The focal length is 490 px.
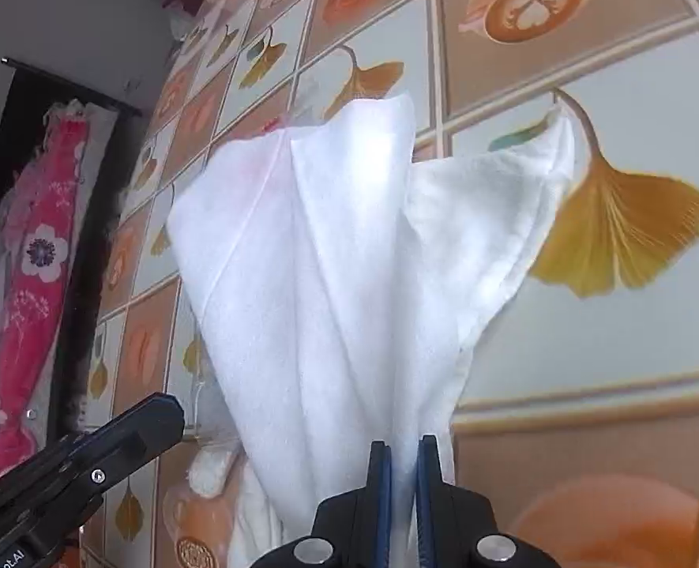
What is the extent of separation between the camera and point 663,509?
73 millimetres

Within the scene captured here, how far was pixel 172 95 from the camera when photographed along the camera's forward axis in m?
0.473

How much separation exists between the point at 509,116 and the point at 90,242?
7.380 ft

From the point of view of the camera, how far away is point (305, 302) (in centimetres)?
13.3

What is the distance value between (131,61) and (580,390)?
7.530 feet

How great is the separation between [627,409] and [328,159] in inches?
4.22

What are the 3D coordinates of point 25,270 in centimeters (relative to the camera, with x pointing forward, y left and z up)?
(170.3, 135.4, 9.5)

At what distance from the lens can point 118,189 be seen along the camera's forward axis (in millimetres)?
2196

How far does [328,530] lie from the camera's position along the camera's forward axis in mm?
81

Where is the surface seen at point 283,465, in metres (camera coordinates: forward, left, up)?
(0.133, 0.020, -0.052)

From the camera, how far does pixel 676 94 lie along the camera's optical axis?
0.095 meters

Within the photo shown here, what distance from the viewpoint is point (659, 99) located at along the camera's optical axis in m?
0.099

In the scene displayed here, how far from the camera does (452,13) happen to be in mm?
175

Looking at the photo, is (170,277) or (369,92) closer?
(369,92)

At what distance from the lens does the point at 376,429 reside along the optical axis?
0.115 meters

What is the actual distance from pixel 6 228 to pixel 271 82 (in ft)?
8.010

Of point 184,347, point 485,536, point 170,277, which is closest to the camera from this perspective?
point 485,536

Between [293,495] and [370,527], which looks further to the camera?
[293,495]

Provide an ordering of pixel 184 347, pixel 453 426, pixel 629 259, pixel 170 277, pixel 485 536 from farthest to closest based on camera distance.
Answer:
pixel 170 277, pixel 184 347, pixel 453 426, pixel 629 259, pixel 485 536

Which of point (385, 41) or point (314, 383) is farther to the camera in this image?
point (385, 41)

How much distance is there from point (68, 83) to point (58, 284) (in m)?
0.969

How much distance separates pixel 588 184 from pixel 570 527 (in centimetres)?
8.2

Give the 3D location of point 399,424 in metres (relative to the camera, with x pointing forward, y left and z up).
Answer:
(0.112, -0.012, -0.033)
